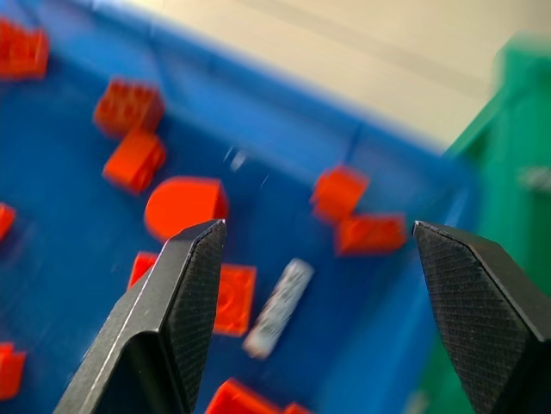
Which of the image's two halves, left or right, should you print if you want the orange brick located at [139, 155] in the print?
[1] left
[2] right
[1]
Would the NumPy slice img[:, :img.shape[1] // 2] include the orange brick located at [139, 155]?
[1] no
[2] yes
[2]
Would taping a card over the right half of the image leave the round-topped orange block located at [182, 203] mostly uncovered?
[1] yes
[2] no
[1]
